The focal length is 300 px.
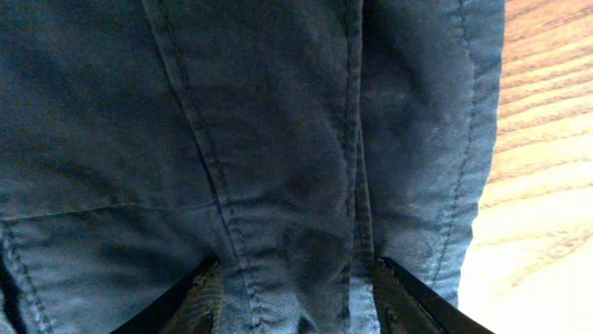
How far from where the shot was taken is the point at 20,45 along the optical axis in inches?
3.03

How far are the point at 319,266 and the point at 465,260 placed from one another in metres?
0.05

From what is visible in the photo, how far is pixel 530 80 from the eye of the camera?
0.09 m

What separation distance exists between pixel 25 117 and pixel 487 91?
0.13 metres

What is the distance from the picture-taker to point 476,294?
112 mm

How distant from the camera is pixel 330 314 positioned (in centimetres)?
10.1

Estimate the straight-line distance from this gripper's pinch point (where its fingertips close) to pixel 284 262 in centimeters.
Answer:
0.5

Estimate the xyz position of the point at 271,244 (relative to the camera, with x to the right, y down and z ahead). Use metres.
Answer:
(-0.009, 0.024, 0.096)

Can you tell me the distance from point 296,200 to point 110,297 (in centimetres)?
6.7

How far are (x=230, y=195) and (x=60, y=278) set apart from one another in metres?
0.06

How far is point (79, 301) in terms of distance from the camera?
0.10 m

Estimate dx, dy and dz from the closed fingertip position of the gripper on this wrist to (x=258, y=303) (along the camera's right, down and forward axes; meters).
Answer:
(-0.012, 0.011, 0.004)

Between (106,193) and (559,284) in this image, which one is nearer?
(106,193)

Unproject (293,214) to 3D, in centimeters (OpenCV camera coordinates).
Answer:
(-0.2, 1.5, 9.4)

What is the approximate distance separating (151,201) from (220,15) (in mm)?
57

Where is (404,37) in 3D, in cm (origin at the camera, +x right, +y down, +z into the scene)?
(2.9, -3.6, 8.3)

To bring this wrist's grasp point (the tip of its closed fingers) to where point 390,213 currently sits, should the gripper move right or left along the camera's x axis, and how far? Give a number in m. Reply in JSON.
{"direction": "right", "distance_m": 0.030}

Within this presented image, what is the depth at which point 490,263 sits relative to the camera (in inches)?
4.26

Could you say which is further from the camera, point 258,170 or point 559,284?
point 559,284

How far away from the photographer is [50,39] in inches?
3.06

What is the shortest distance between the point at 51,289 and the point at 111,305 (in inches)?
0.72

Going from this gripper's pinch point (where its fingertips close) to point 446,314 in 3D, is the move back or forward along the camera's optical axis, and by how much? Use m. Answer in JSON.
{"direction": "back", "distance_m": 0.033}

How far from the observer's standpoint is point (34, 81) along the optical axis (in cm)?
8.0

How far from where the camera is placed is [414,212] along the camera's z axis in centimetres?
9.7
